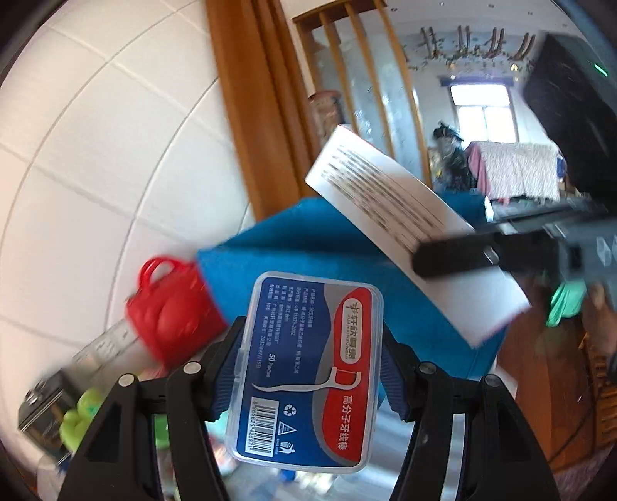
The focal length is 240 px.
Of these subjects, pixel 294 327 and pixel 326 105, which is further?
pixel 326 105

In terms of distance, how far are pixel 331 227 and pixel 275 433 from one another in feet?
2.242

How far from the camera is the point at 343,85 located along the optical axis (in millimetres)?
1286

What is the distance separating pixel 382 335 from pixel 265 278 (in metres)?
0.057

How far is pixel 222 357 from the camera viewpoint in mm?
80

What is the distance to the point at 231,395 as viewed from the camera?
7.7cm

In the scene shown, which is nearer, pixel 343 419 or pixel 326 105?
pixel 343 419

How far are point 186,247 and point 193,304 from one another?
0.250 meters

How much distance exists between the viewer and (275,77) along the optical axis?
819mm

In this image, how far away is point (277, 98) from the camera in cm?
85.6

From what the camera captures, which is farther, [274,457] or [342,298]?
[342,298]

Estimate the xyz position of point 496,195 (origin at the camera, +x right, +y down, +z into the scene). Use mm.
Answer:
(2645, -923, 2455)

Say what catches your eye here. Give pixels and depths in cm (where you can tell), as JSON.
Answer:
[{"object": "clear ruler", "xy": [104, 343]}, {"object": "white tiled wall", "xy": [96, 174]}, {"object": "blue fabric bin", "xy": [309, 247]}, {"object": "green toy", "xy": [83, 416]}, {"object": "red toy handbag", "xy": [170, 308], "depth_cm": 54.2}]

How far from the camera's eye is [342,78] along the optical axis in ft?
4.154

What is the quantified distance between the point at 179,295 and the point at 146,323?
0.124 metres

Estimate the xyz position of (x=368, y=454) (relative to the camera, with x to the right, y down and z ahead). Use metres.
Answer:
(0.023, 0.073, 0.065)

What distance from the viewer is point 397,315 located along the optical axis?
248 mm

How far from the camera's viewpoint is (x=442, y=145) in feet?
10.059
